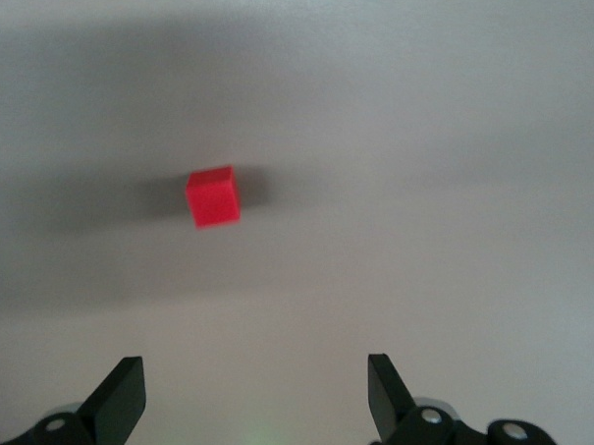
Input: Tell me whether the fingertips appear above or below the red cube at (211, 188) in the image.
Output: below
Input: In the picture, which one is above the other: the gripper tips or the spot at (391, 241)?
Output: the spot at (391, 241)
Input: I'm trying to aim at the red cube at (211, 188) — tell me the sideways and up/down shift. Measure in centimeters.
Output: left: 4.1 cm and up: 7.2 cm
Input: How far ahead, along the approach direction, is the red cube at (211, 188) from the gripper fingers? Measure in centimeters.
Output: 12.9 cm
